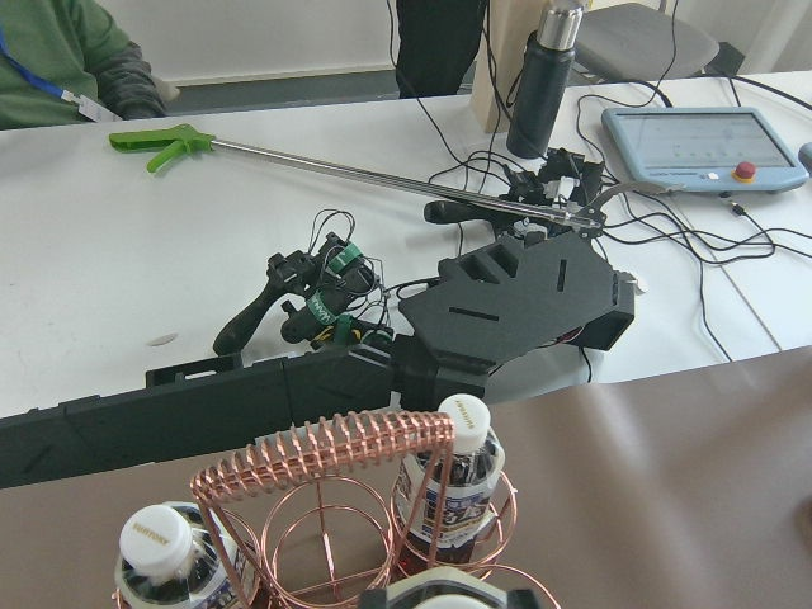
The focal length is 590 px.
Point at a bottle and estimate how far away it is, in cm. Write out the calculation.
Position in the image: (551, 45)
Edge pixels: (521, 73), (566, 82)
Apparent span = sqrt((566 - 521)**2 + (82 - 73)**2) = 46 px
Actual span ~ 7.1 cm
Depth = focal length * actual span / apparent span = 590 * 7.1 / 46 = 91.1 cm
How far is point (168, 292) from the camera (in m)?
0.782
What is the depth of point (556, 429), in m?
0.570
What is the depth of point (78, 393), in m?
0.683
